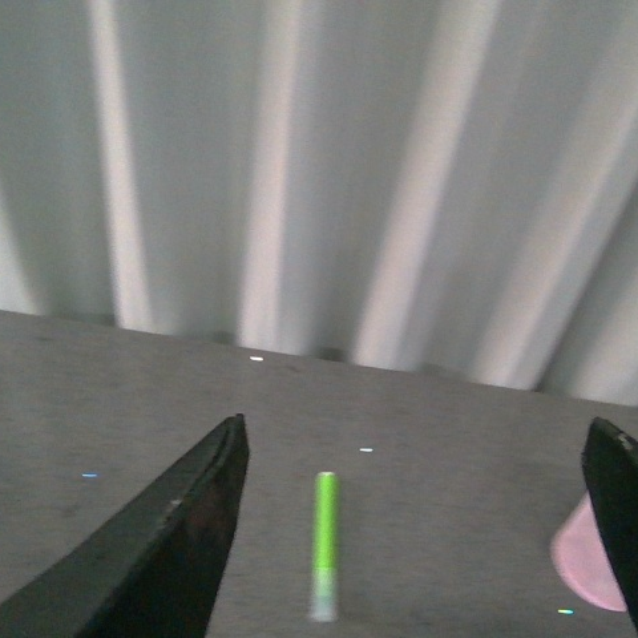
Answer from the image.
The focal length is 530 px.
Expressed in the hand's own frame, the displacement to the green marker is 40 mm left, 313 mm down and 192 mm forward.
